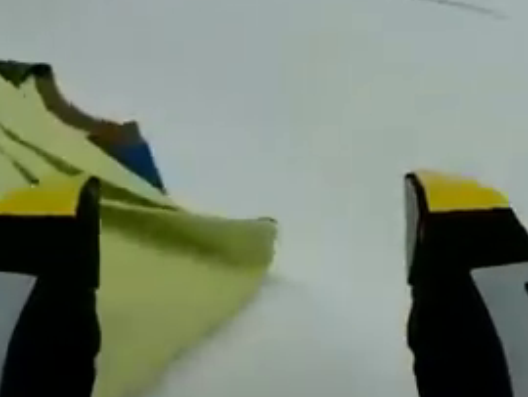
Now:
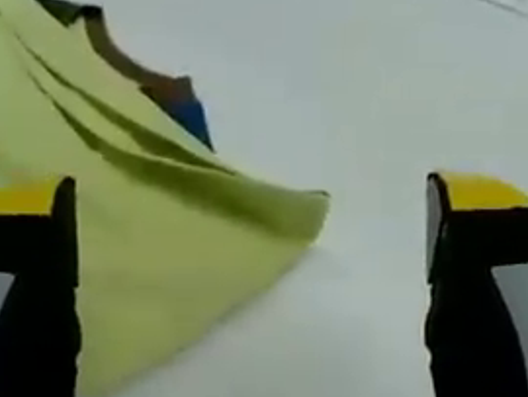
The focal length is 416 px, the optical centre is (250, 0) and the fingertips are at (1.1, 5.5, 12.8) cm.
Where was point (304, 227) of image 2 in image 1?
[255, 255]
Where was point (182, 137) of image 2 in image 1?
[129, 180]
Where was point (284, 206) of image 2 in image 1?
[231, 235]
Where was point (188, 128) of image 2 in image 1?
[136, 170]
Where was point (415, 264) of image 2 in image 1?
[393, 269]
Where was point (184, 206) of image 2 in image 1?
[138, 245]
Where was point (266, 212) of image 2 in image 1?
[217, 243]
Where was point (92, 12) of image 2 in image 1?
[42, 70]
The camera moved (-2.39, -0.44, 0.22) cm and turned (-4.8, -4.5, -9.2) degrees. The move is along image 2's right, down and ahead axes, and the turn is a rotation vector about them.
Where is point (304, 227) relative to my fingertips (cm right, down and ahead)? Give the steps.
In image 1: (255, 255)
Lens distortion: too large to triangulate
Estimated depth ≈ 15.9 cm
Right of the camera ≈ 2.3 cm
Down from the camera ≈ 9.8 cm
From the fingertips = (right, down, depth) - fingertips = (2.3, 9.8, 15.9) - (1.1, 5.5, 12.8) = (1.2, 4.3, 3.1) cm
Between the fingers? no
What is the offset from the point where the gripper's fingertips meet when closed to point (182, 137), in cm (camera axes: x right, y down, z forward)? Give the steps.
In image 1: (129, 180)
Lens distortion: too large to triangulate
Estimated depth ≈ 19.9 cm
Right of the camera ≈ -3.4 cm
Down from the camera ≈ 6.9 cm
From the fingertips = (right, down, depth) - fingertips = (-3.4, 6.9, 19.9) - (1.1, 5.5, 12.8) = (-4.5, 1.4, 7.1) cm
Between the fingers? no
